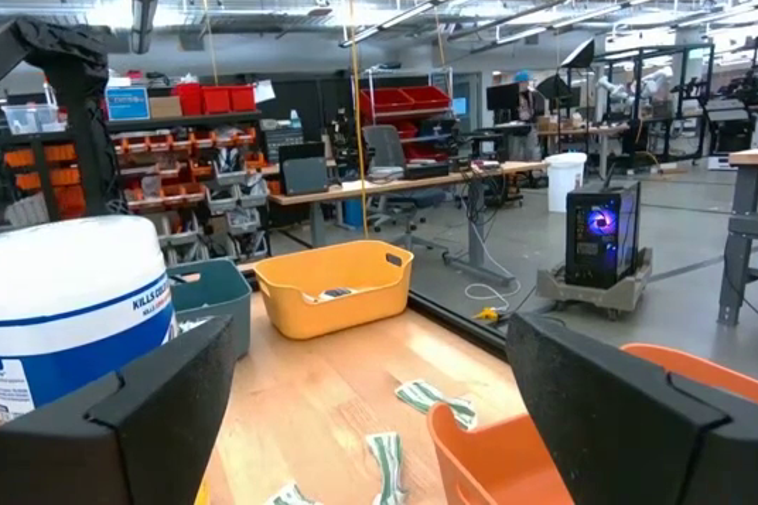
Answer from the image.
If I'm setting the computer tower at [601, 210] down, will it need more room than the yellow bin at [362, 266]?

yes

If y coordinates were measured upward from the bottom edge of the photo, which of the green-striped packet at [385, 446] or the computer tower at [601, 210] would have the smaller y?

the green-striped packet

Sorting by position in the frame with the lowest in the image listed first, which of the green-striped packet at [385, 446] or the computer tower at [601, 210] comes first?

the green-striped packet

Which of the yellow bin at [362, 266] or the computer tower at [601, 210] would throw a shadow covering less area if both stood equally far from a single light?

the yellow bin

